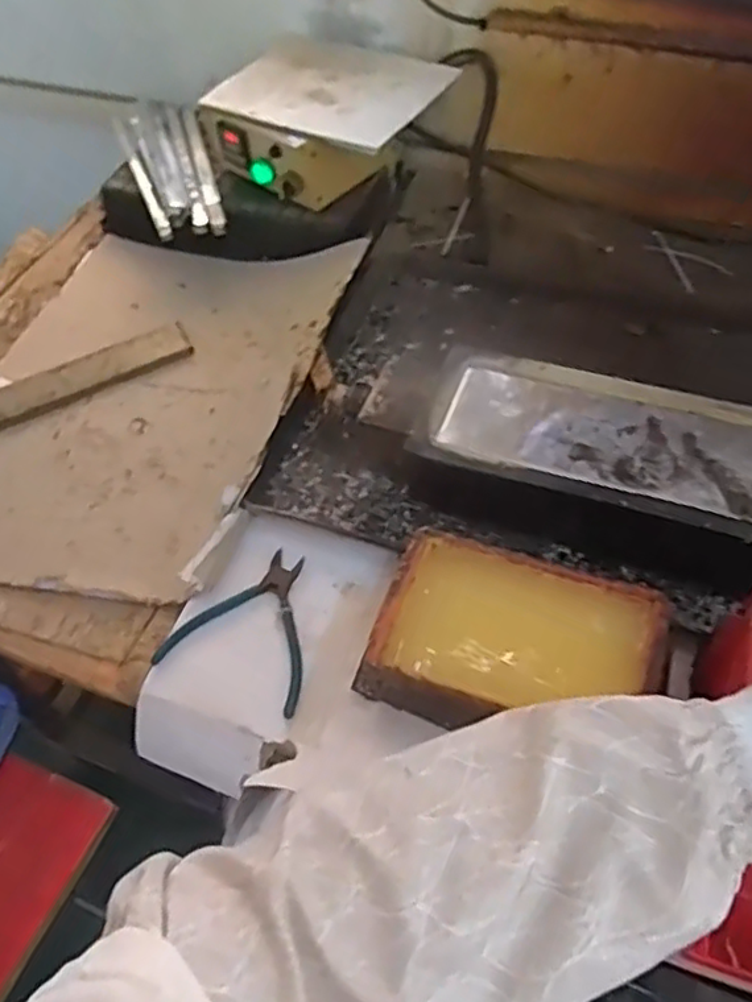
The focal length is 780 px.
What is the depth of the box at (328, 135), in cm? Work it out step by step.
Edges: (198, 113), (460, 72)
Real size ≈ 32.5 cm
Apparent size = √((460 − 198)² + (113 − 72)²) = 265 px
Distance from the camera = focal length × real size / apparent size = 780 × 32.5 / 265 = 95.7 cm
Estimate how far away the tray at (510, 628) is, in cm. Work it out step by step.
Edges: (379, 609), (659, 687)
Real size ≈ 21.7 cm
Apparent size = √((659 − 379)² + (687 − 609)²) = 291 px
Distance from the camera = focal length × real size / apparent size = 780 × 21.7 / 291 = 58.2 cm
